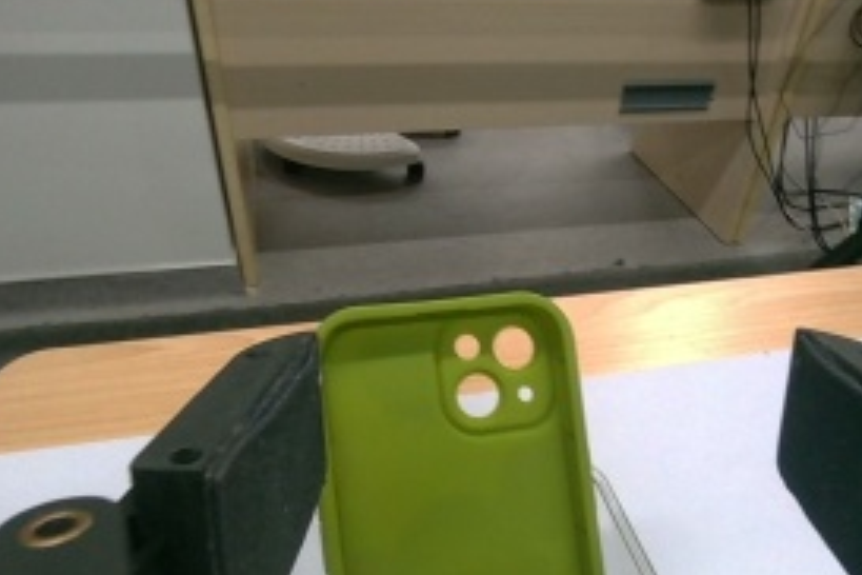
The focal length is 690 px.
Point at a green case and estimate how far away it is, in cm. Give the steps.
Location: (459, 503)
Edge pixels: (324, 532), (590, 496)
Size in the image = √((590 - 324)² + (532 - 496)²) = 268 px
True size ≈ 7.4 cm
Distance from the camera = focal length × true size / size in the image = 690 × 7.4 / 268 = 19.1 cm
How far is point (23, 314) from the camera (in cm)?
131.0
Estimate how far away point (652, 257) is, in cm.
165.2
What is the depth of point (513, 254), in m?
1.622
